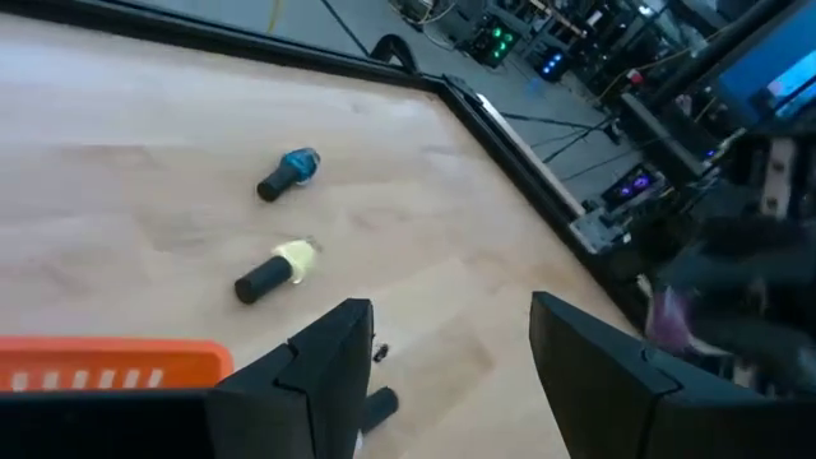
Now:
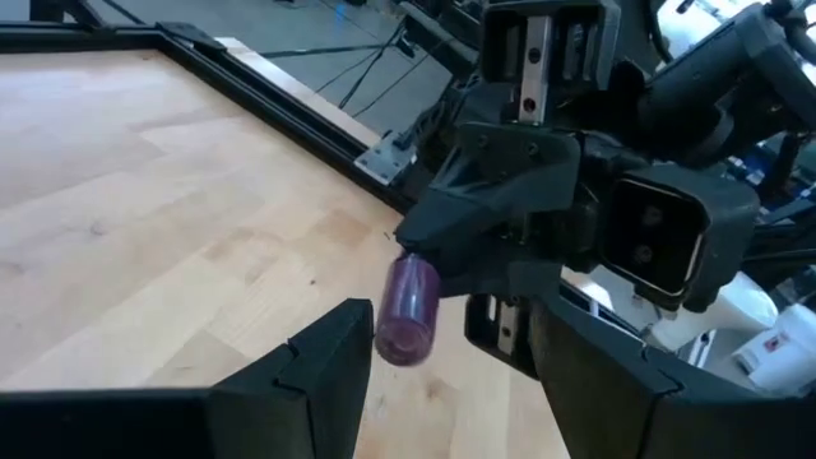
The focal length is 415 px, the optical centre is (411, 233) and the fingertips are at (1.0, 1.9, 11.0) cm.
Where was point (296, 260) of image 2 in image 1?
[519, 290]
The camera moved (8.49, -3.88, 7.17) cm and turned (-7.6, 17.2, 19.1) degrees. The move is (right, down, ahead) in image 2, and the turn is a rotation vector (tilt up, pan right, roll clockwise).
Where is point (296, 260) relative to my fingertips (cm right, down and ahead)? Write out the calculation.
In image 1: (519, 290)
Lens distortion: small
Corrected for the turn = (519, 290) rotated by (7.6, -17.2, -19.1) degrees = (397, 218)
Disparity in x = 397 - 296 = 101 px
Pixels from centre = 397 - 411 = -14 px
Depth = (focal length · move right - pixels from centre · move ahead) / disparity = (415 · 8.49 - (-14) · 7.17) / 101 = (3523.35 - (-100.38)) / 101 = 3623.73 / 101 = 35.9 cm
Right of the camera = (x - centre x) · depth / focal length = (296 - 411) · 35.9 / 415 = -9.9 cm
Down from the camera = (y - centre y) · depth / focal length = (260 - 233) · 35.9 / 415 = 2.3 cm
Offset = (right, down, depth) - fingertips = (-9.9, 2.3, 35.9) - (1.0, 1.9, 11.0) = (-10.9, 0.4, 24.9) cm
Between the fingers? no
